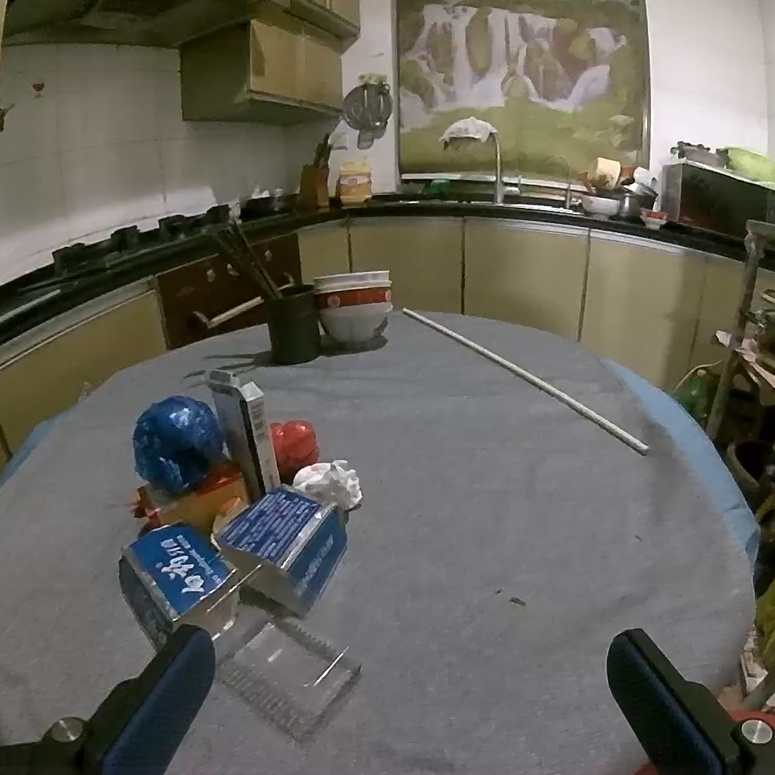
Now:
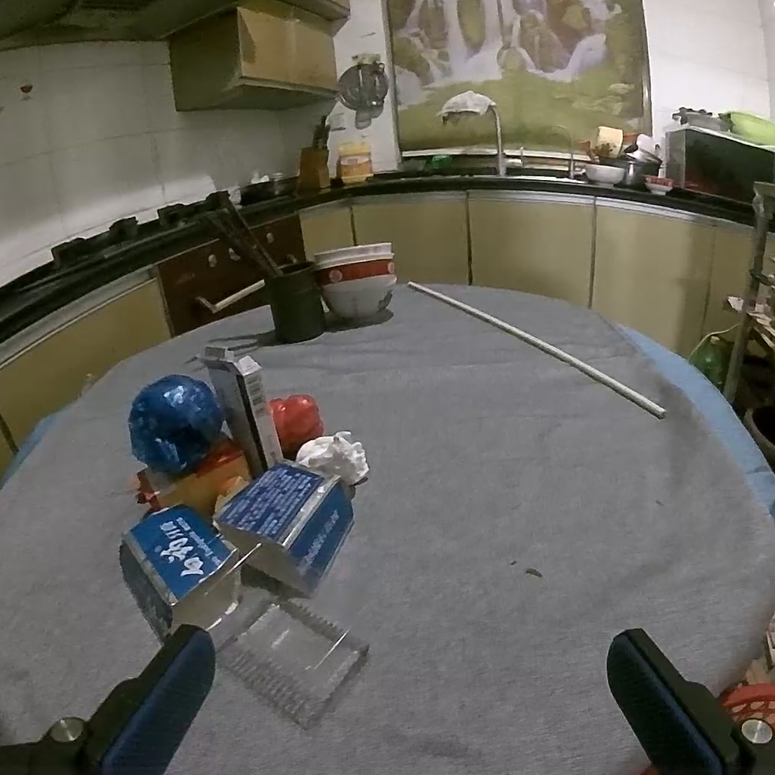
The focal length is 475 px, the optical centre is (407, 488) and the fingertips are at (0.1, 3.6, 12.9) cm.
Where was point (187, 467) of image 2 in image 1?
[189, 487]
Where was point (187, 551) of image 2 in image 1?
[188, 569]
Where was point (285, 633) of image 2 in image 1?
[280, 651]
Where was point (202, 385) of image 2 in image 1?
[205, 408]
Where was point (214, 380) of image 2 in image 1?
[216, 403]
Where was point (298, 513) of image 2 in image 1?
[296, 538]
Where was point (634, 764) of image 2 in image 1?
out of view
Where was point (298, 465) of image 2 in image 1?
[295, 490]
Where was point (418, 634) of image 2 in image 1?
[408, 656]
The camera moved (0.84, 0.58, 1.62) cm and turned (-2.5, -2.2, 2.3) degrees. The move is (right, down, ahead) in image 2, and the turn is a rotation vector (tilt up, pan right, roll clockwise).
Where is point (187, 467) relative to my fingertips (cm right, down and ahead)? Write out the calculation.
In image 1: (189, 487)
Lens distortion: significant, but it mostly cancels in the depth
Without the rotation = (189, 487) rotated by (2.5, 2.2, -2.3) degrees = (210, 475)
Parallax in x = 210 - 187 = 23 px
Pixels from centre = 210 - 407 = -197 px
Depth = (focal length * move right - pixels from centre * move ahead) / parallax = (475 * 0.84 - (-197) * 1.62) / 23 = (399 - (-319.14)) / 23 = 718.14 / 23 = 31.2 cm
Right of the camera ≈ -15.7 cm
Down from the camera ≈ -1.5 cm
Offset = (right, down, depth) - fingertips = (-15.7, -1.5, 31.2) - (0.1, 3.6, 12.9) = (-15.8, -5.1, 18.3) cm
Would the fingertips close on that exact spot? no
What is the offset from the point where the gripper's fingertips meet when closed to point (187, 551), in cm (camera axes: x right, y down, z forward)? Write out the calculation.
In image 1: (188, 569)
Lens distortion: significant, but it mostly cancels in the depth
Without the rotation = (188, 569) rotated by (2.5, 2.2, -2.3) degrees = (214, 555)
Parallax in x = 214 - 187 = 27 px
Pixels from centre = 214 - 407 = -193 px
Depth = (focal length * move right - pixels from centre * move ahead) / parallax = (475 * 0.84 - (-193) * 1.62) / 27 = (399 - (-312.66)) / 27 = 711.66 / 27 = 26.4 cm
Right of the camera ≈ -13.4 cm
Down from the camera ≈ 3.8 cm
Offset = (right, down, depth) - fingertips = (-13.4, 3.8, 26.4) - (0.1, 3.6, 12.9) = (-13.5, 0.2, 13.5) cm
Would the fingertips close on that exact spot? no
